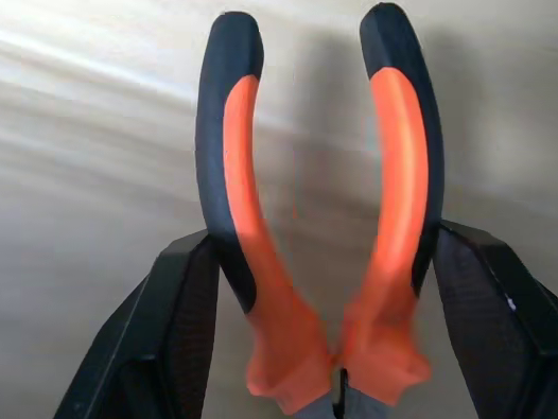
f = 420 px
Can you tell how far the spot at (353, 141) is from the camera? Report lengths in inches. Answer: 5
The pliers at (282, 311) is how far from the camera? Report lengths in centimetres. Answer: 9
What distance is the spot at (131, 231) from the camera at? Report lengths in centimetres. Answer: 13
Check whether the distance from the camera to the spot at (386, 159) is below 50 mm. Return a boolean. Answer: false
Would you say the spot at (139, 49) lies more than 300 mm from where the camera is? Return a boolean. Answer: false
